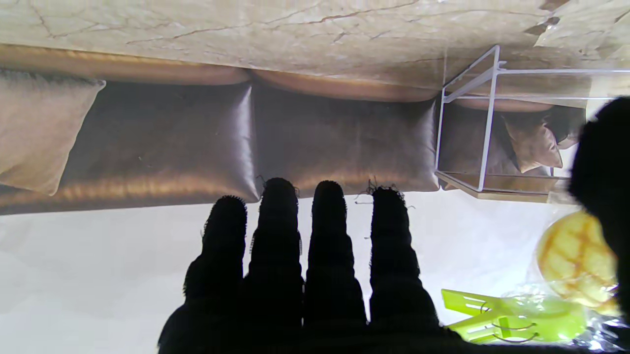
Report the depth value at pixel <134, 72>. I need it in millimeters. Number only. 391
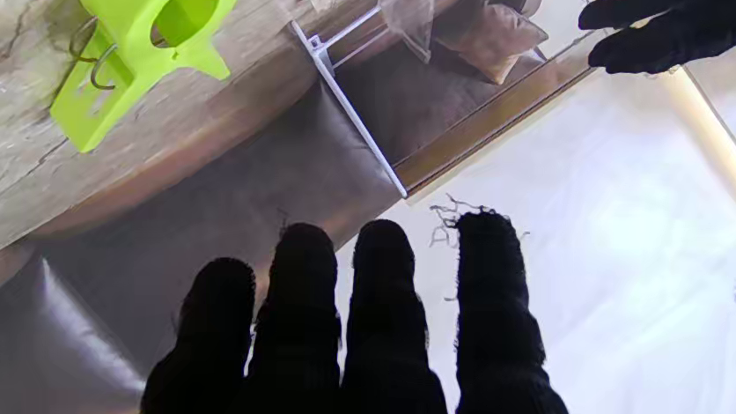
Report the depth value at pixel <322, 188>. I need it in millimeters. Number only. 645
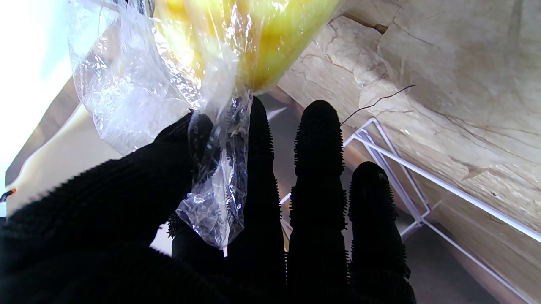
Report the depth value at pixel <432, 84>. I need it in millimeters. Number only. 150
